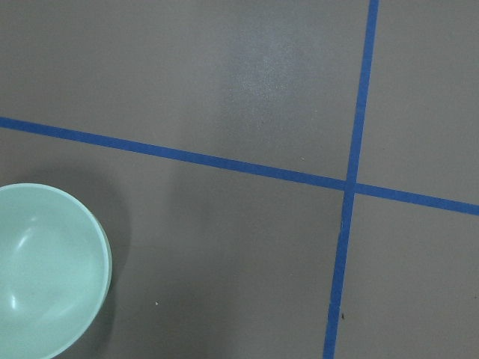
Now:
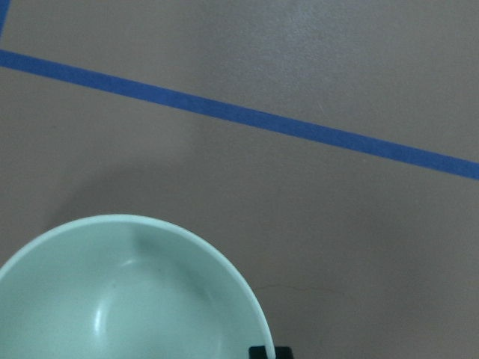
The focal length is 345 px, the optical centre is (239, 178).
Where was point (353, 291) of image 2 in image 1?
[172, 246]
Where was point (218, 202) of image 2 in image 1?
[87, 194]
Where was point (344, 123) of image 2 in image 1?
[167, 143]
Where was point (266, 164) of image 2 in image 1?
[117, 169]
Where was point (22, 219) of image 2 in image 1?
out of view
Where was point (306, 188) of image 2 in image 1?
[142, 183]
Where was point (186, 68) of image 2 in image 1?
[68, 114]
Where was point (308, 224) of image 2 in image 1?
[144, 205]
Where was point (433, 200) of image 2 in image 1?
[223, 187]
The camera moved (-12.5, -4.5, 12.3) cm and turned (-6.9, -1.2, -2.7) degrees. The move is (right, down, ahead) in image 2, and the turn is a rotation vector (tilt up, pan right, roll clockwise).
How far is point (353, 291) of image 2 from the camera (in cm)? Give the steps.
Same point in image 1: (172, 246)
Lens distortion: small
Without the rotation = (172, 246) rotated by (6.9, 1.2, 2.7) degrees = (178, 200)
Shift in x = 178 − 353 = -175 px
Pixels from centre = 178 − 239 = -61 px
Depth = (focal length × move right − pixels from centre × move ahead) / shift = (345 × (-12.5) − (-61) × 12.3) / (-175) = (-4312.5 − (-750.3)) / (-175) = -3562.2 / (-175) = 20.4 cm
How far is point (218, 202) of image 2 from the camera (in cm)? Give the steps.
Same point in image 1: (87, 194)
Lens distortion: small
Without the rotation = (87, 194) rotated by (6.9, 1.2, 2.7) degrees = (96, 145)
Shift in x = 96 − 218 = -122 px
Pixels from centre = 96 − 239 = -143 px
Depth = (focal length × move right − pixels from centre × move ahead) / shift = (345 × (-12.5) − (-143) × 12.3) / (-122) = (-4312.5 − (-1758.9)) / (-122) = -2553.6 / (-122) = 20.9 cm
